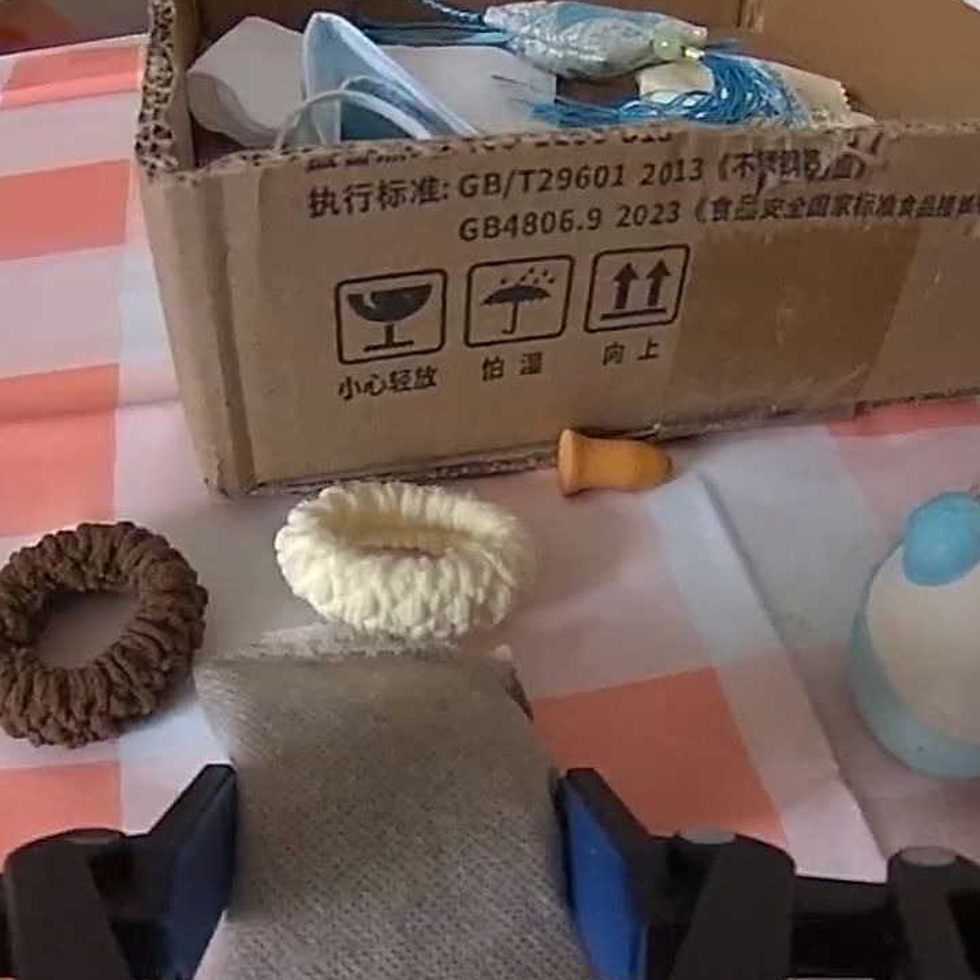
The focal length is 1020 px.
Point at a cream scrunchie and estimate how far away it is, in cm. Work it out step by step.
Position in the image: (395, 559)
Opposite edges: (276, 537), (520, 580)
Apparent span = √((520 − 276)² + (580 − 537)²) = 248 px
Actual span ≈ 4.4 cm
Distance = focal length × actual span / apparent span = 1020 × 4.4 / 248 = 18.1 cm
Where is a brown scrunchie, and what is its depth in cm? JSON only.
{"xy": [38, 701], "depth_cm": 16.5}
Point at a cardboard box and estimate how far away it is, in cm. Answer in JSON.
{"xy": [364, 306], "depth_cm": 17.9}
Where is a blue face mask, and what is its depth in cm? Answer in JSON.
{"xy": [357, 96], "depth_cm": 20.4}
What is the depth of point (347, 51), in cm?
21.6
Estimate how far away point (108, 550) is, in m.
0.18
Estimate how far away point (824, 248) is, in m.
0.19
